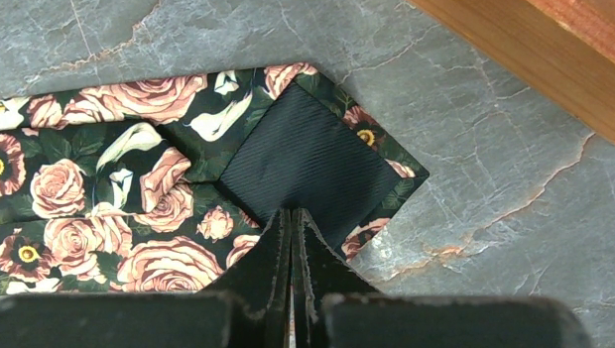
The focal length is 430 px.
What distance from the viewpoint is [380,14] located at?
14.2cm

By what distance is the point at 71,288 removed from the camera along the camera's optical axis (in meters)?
0.153

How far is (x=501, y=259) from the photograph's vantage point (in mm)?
155

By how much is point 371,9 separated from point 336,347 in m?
0.130

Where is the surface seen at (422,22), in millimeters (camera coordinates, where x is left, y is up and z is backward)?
(-38, 50, -142)

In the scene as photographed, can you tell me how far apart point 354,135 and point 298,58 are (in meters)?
0.032

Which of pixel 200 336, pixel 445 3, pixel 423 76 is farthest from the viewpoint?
pixel 423 76

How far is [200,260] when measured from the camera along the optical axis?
0.497 feet

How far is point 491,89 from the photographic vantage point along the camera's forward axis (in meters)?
0.146

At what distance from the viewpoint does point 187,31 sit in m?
0.144

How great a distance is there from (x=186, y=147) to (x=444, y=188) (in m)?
0.091

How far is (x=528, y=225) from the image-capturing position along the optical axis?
6.03 inches

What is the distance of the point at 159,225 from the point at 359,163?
0.239ft

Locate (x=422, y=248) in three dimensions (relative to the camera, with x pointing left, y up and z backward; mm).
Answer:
(-41, -27, -155)

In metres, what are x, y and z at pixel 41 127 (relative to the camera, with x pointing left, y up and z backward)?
(0.092, 0.016, -0.145)

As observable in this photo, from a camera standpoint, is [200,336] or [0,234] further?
[0,234]

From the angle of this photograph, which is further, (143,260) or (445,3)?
(143,260)

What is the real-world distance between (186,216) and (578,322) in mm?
131

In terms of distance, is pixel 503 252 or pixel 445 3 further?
pixel 503 252

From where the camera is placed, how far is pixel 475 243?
15.5 centimetres

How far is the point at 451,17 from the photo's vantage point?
13.2 cm

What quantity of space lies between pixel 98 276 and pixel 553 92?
166 millimetres

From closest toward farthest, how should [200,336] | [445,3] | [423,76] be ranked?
1. [200,336]
2. [445,3]
3. [423,76]
